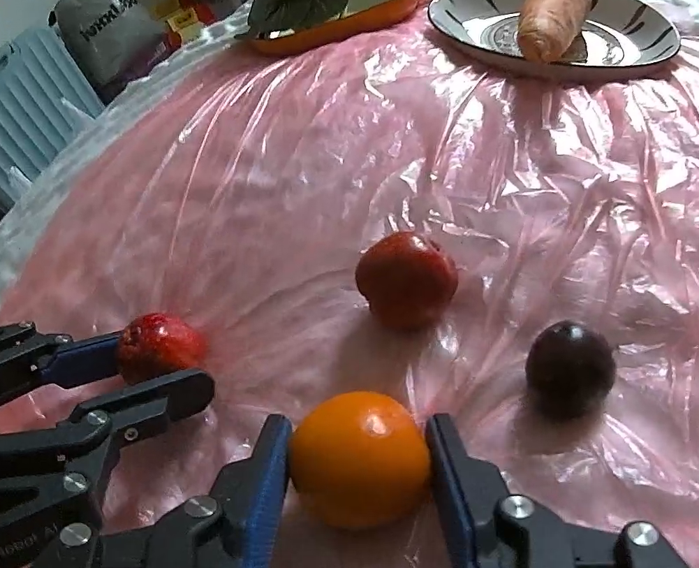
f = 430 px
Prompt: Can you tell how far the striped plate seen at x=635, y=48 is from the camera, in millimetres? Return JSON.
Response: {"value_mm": 221}

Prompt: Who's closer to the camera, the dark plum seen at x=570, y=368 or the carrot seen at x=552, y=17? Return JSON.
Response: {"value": "dark plum"}

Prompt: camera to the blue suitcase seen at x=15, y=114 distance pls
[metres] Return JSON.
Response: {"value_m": 0.90}

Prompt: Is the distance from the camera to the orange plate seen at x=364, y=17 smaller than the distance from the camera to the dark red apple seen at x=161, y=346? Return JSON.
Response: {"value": false}

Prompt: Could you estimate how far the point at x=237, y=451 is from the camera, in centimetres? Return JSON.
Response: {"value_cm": 14}

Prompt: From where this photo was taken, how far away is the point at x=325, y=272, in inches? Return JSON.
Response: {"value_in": 7}

